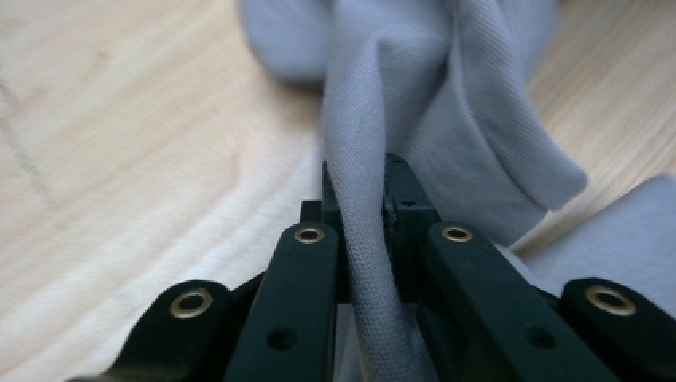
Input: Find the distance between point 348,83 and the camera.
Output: 9.4 centimetres
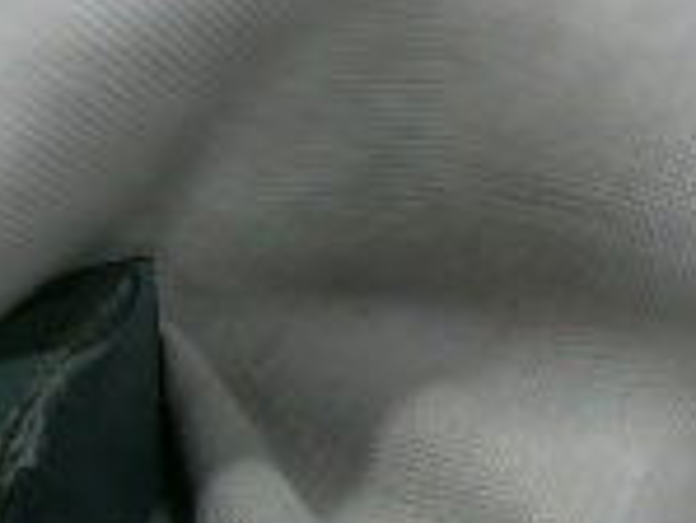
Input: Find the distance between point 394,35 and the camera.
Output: 11.4 centimetres
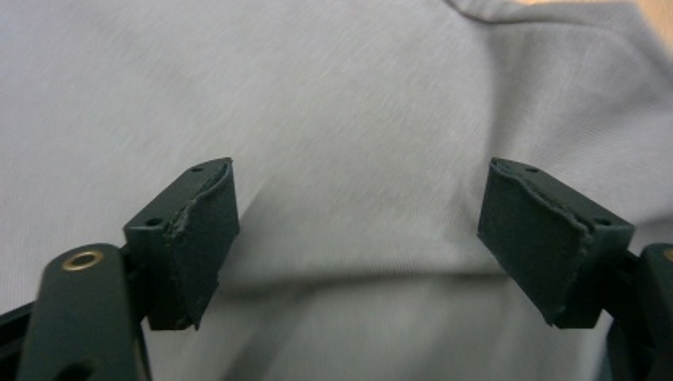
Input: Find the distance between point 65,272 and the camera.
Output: 6.4 centimetres
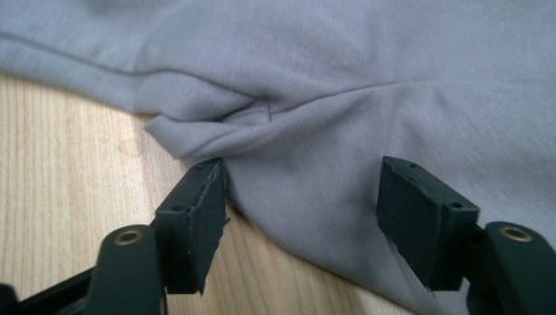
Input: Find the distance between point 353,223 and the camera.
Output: 9.2 centimetres
